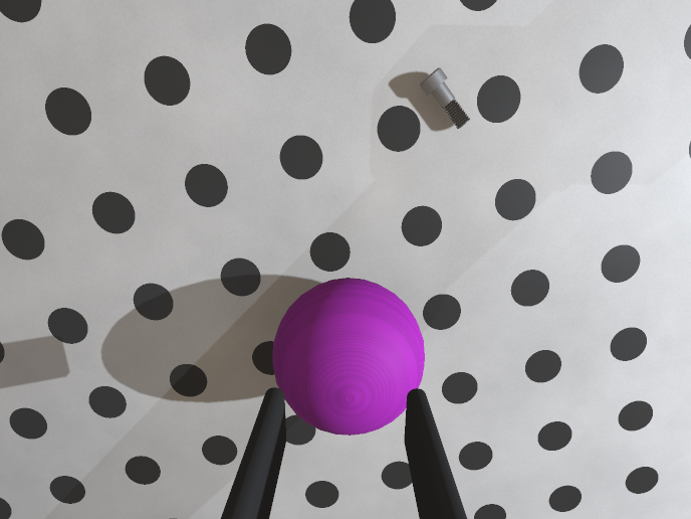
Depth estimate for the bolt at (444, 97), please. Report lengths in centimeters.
13.6
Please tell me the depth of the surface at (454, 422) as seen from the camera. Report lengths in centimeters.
17.9
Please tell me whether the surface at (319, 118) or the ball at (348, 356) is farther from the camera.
surface at (319, 118)
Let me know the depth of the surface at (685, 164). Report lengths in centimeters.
14.9
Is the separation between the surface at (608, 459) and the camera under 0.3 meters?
yes
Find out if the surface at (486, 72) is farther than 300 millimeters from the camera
no
